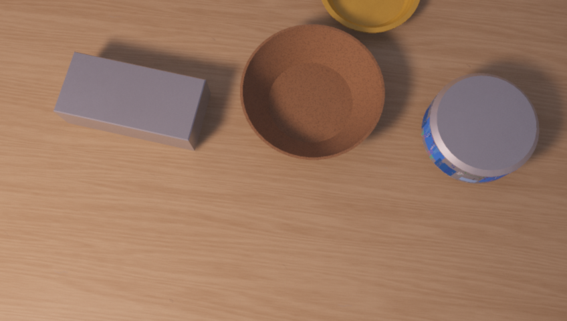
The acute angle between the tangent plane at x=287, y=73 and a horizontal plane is 1°.
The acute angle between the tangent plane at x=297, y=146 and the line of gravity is 39°.
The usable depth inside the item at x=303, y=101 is 2.7 cm.
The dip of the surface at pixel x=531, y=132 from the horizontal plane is 0°.
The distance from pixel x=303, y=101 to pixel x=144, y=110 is 13.1 cm.
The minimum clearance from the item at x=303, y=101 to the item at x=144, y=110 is 2.8 cm.
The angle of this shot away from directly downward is 14°.
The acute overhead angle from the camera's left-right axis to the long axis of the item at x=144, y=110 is 13°.
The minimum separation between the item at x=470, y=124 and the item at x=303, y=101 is 3.7 cm.
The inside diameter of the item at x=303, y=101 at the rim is 11.1 cm.
